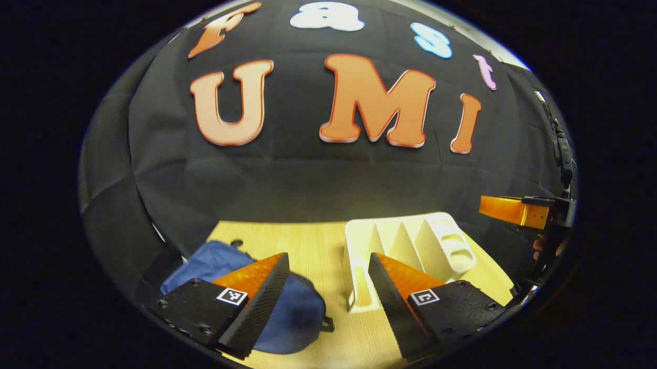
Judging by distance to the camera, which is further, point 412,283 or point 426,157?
point 426,157

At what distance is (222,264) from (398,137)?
694 millimetres

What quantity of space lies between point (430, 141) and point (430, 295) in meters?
0.618

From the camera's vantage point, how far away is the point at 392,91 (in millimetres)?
409

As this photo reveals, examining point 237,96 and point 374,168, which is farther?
point 374,168

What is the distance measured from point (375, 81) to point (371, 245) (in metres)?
0.569

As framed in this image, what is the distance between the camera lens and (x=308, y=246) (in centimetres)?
59.2

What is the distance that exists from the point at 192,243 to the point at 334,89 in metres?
0.946

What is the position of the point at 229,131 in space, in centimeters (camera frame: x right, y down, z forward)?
(-32.0, -19.6, 44.9)

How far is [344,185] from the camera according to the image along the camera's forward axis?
613 millimetres

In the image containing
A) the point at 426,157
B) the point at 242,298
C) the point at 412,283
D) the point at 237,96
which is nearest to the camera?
the point at 242,298

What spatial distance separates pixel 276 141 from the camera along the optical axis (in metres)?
0.488

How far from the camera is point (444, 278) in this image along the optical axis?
30.7 cm

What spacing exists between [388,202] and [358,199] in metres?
0.140

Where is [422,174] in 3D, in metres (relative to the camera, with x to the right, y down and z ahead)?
(0.381, -0.047, 0.606)

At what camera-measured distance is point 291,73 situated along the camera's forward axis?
36.7 cm

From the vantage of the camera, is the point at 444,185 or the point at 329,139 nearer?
the point at 329,139

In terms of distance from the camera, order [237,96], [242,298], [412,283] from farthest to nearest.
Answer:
1. [237,96]
2. [412,283]
3. [242,298]

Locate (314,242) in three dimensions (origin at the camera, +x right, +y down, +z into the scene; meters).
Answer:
(-0.054, 0.257, 0.609)

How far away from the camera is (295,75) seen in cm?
37.4

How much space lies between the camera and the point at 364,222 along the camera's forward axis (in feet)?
1.505

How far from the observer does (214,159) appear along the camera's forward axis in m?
0.504

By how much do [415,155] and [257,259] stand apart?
2.365 feet
